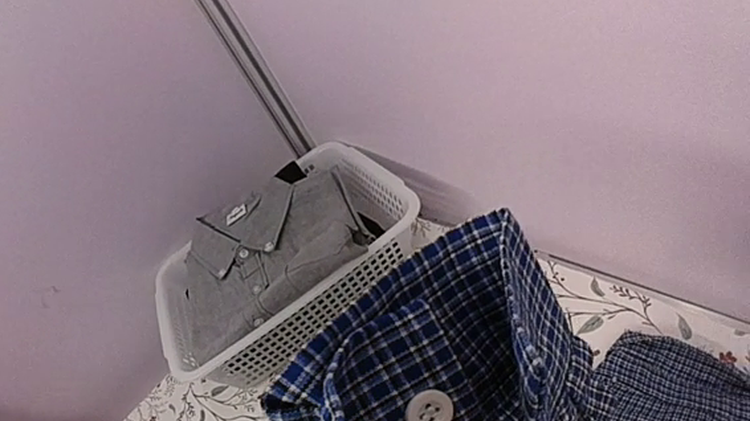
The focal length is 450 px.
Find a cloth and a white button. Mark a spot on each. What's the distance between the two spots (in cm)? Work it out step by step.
Cloth: pixel (268, 245), depth ≈ 54.4 cm
White button: pixel (429, 407), depth ≈ 9.8 cm
Difference in the image plane ≈ 9.7 cm
Depth difference = 54.4 - 9.8 = 44.6 cm
Straight-line distance = sqrt(difference in the image plane^2 + depth difference^2) = sqrt(9.7^2 + 44.6^2) = 45.6 cm
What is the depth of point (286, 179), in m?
0.629
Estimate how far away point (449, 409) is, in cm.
9.8
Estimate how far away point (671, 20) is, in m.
0.215
